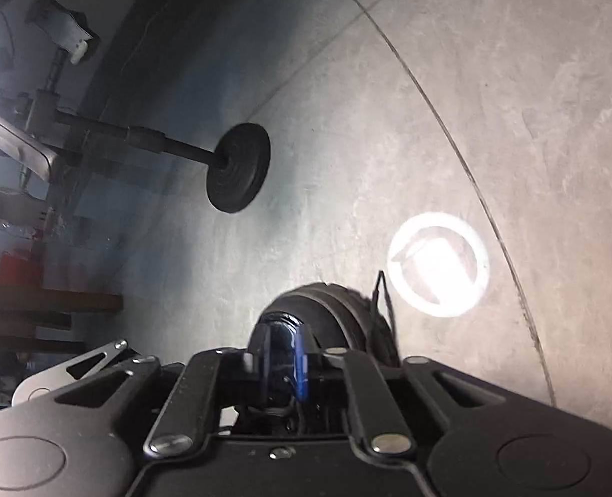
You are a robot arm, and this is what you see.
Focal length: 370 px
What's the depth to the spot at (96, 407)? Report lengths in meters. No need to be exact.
0.06

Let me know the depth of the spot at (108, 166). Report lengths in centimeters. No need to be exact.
93

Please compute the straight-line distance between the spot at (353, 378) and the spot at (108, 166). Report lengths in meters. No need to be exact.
1.06

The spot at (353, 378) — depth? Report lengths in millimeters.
81

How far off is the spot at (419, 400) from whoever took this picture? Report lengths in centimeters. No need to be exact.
7

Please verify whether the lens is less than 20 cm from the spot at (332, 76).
No.

